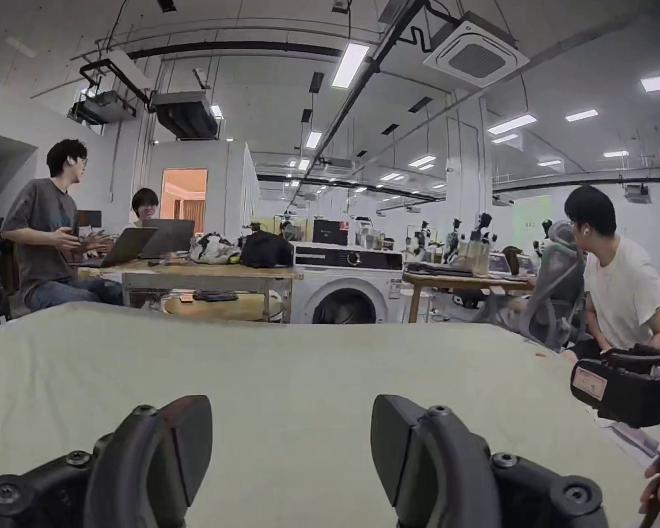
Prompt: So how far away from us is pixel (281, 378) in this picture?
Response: About 550 millimeters.

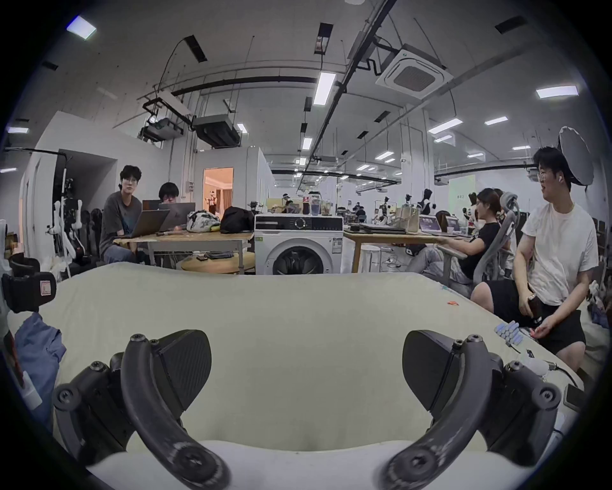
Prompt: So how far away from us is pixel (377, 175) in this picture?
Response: About 7714 millimeters.

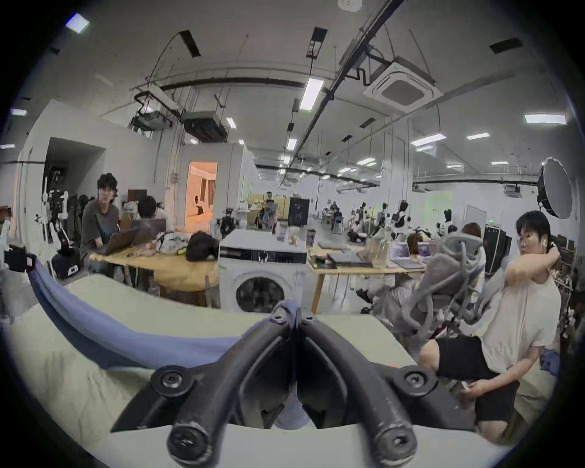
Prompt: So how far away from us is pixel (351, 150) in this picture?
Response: About 7567 millimeters.

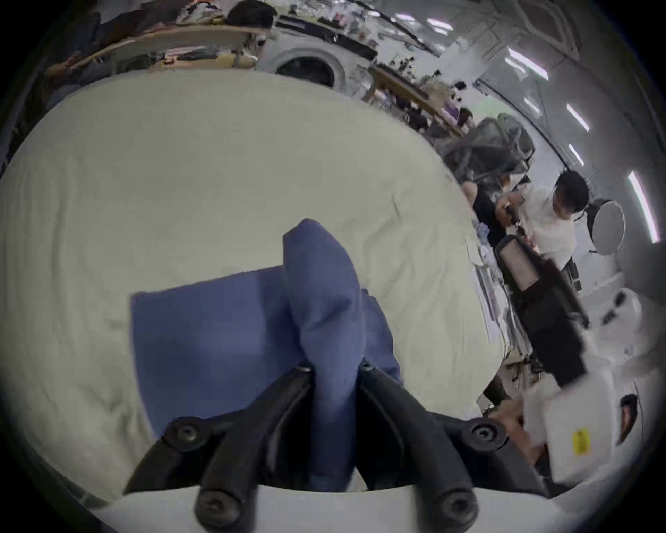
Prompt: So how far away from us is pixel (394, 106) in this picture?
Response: About 3329 millimeters.

